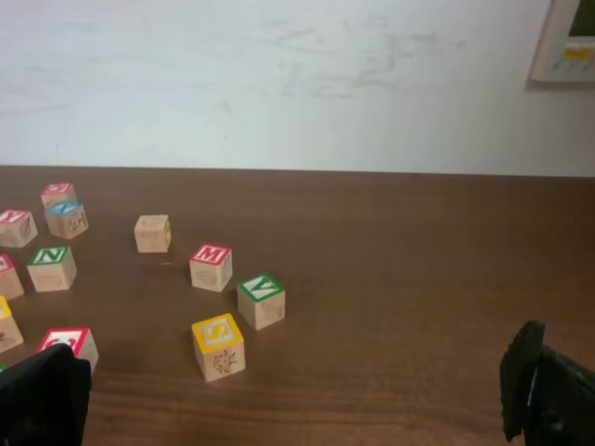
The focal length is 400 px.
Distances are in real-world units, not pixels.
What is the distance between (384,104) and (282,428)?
1.507 feet

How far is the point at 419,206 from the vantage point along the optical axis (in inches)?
21.13

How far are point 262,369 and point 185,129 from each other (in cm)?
40.6

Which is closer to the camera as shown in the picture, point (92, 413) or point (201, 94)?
point (92, 413)

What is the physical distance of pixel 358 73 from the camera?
1.824 feet

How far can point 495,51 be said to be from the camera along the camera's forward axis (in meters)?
0.55

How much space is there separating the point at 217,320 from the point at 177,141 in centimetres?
37.9

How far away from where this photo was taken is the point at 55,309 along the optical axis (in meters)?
0.34

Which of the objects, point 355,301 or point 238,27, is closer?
point 355,301

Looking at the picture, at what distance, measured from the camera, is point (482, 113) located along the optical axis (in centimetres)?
59.1

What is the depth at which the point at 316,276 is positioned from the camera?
397 millimetres

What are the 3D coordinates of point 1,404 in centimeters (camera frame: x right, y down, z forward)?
(-4.9, 3.0, 6.3)

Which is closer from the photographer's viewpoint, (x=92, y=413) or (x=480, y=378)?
(x=92, y=413)

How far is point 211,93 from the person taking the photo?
1.846ft

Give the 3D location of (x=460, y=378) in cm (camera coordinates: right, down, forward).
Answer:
(11.9, 11.4, 30.1)

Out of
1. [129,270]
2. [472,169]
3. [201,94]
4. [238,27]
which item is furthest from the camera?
[472,169]

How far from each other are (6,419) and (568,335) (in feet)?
1.30

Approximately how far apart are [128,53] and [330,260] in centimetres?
39.3

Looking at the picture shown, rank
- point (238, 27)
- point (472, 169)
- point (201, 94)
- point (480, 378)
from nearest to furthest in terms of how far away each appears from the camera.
point (480, 378) < point (238, 27) < point (201, 94) < point (472, 169)

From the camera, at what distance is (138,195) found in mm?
536

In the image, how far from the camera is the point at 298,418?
0.27 metres

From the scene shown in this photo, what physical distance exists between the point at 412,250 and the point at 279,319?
18.1cm

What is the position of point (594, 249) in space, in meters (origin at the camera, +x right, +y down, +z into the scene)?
(0.329, 0.030, 0.463)
